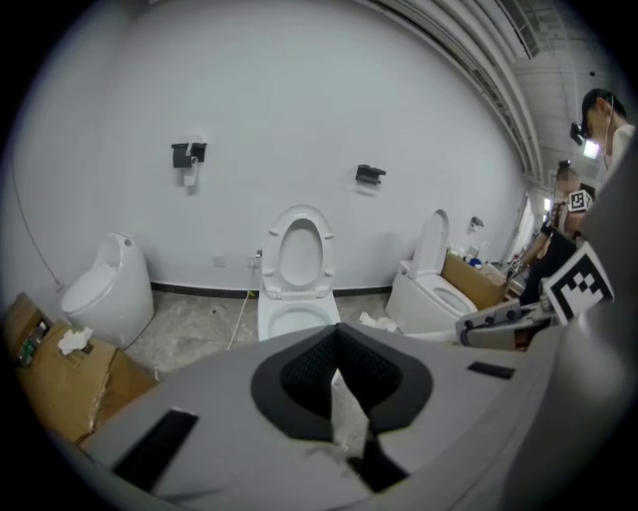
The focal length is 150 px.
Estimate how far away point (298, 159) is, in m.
0.80
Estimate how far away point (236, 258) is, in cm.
96.6
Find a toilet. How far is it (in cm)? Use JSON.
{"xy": [296, 300], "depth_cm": 72.0}
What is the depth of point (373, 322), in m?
1.12
